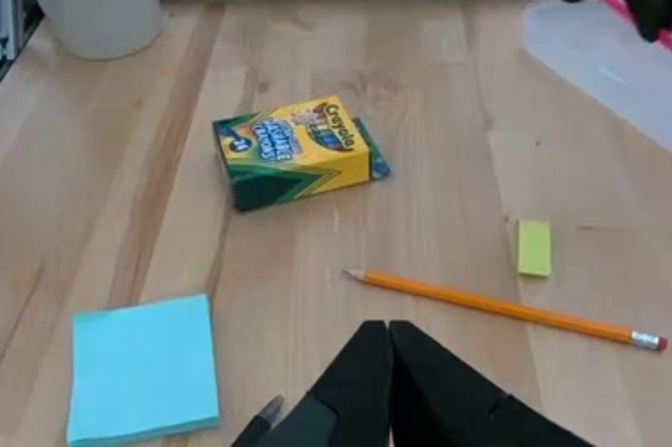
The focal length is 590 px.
Question: Camera distance of the yellow eraser near (534, 237)? (in centimetres)
Answer: Approximately 37.7 centimetres.

Question: Is the yellow eraser near (534, 237) sitting left or right of the fingertips?
Answer: The yellow eraser near (534, 237)? right.

